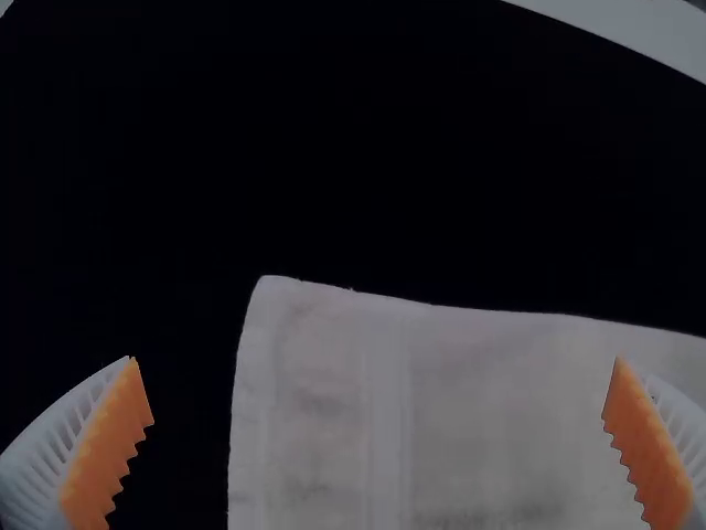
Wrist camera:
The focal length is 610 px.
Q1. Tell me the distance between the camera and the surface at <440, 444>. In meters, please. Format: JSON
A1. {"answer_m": 0.302}

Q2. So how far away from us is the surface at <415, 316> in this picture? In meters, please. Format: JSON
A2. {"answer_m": 0.335}

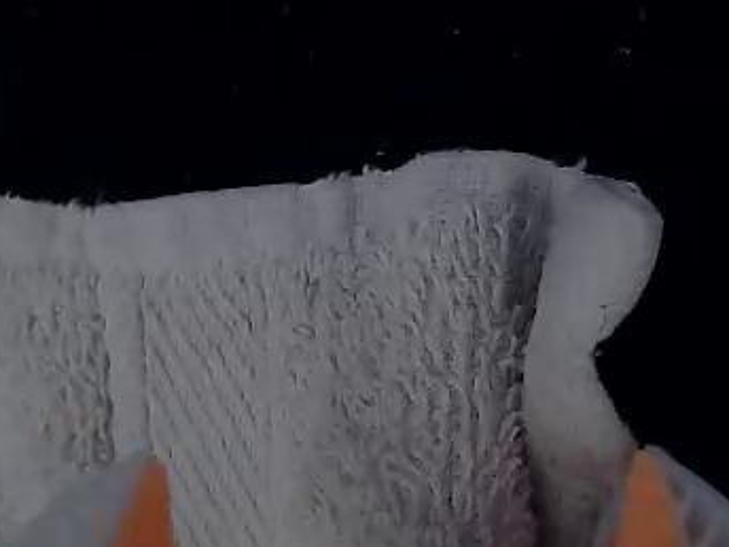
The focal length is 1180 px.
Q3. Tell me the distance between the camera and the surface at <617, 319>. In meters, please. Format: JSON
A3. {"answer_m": 0.120}

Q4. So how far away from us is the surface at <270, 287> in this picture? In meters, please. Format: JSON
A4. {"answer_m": 0.134}

